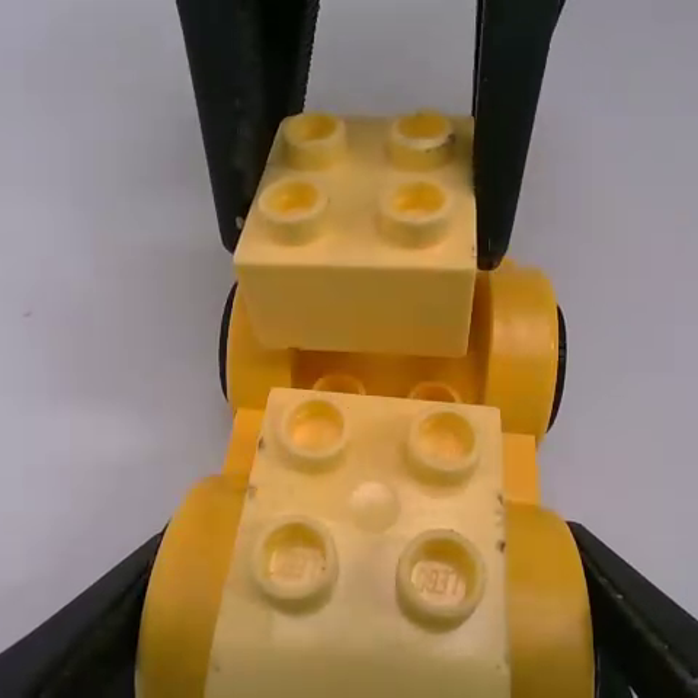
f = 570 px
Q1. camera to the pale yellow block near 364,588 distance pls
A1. 63 millimeters

